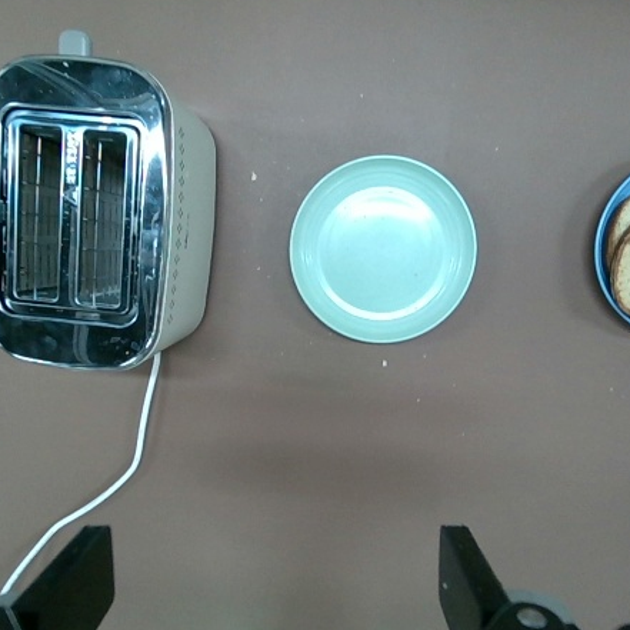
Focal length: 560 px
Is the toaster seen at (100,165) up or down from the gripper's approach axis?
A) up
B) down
A
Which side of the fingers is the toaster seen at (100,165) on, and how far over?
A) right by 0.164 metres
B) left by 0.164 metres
B
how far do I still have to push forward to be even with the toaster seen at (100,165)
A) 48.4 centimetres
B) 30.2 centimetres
B
